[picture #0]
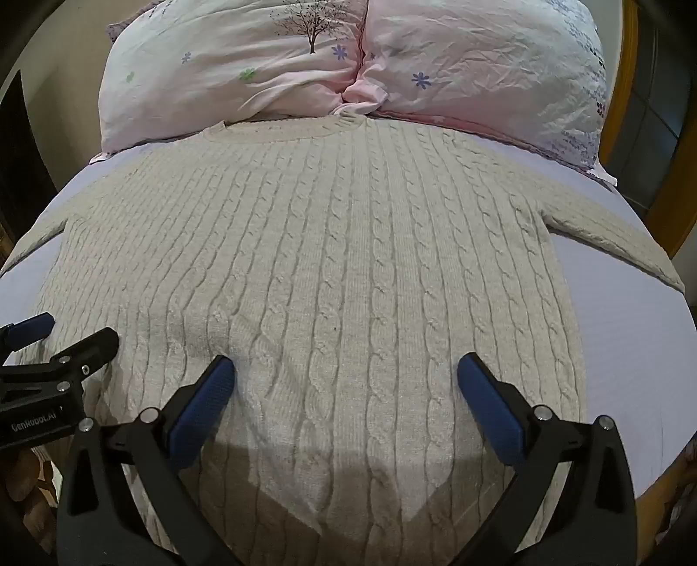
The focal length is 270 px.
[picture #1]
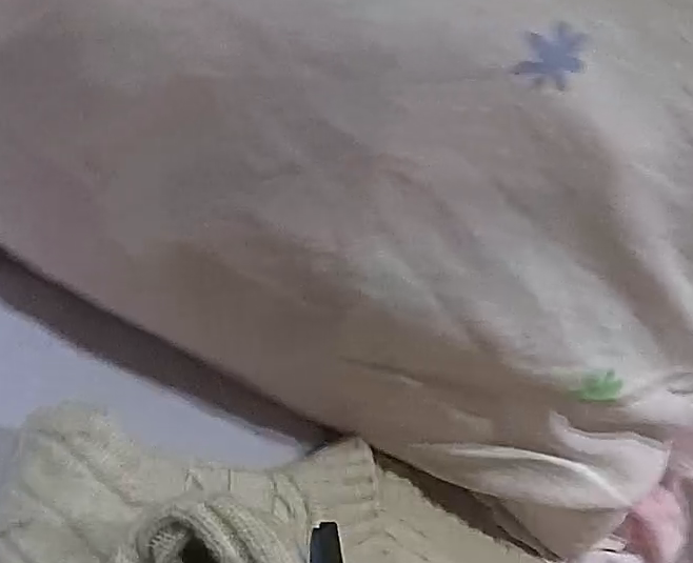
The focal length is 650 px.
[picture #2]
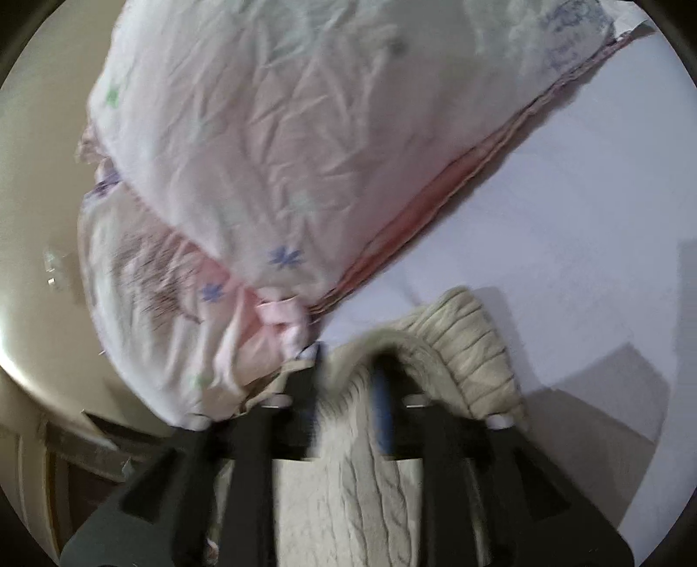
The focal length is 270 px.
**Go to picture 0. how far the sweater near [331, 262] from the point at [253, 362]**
roughly 7.1 cm

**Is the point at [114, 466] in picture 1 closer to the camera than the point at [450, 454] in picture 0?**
no

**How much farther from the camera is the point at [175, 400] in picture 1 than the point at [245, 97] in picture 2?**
7.4 cm

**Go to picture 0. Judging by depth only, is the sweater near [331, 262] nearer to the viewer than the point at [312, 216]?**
yes

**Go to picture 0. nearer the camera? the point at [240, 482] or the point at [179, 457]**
the point at [179, 457]

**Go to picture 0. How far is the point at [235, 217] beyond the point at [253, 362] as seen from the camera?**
roughly 6.3 cm

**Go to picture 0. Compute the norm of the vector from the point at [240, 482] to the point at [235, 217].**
roughly 16.7 cm

